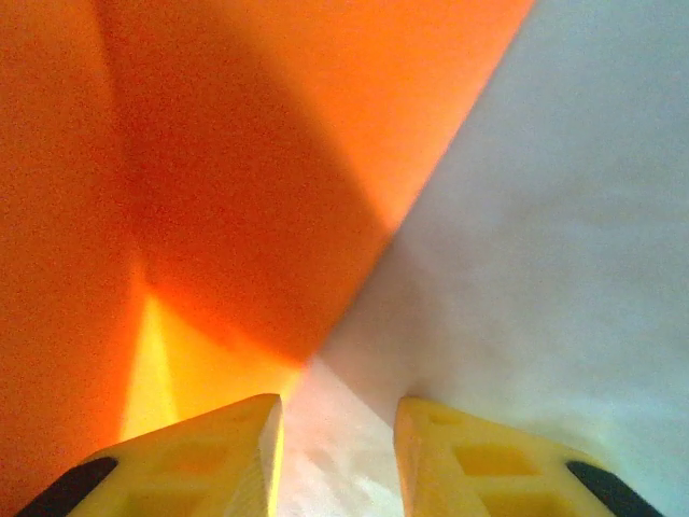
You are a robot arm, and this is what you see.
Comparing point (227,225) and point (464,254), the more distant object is point (227,225).
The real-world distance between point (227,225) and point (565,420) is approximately 0.080 m.
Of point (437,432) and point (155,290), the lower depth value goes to point (437,432).
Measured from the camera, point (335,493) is 0.116 m away.
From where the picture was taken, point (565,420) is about 0.072 m away.
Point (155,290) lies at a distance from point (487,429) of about 0.087 m.
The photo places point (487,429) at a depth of 0.074 m.
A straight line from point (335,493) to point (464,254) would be 0.081 m long.
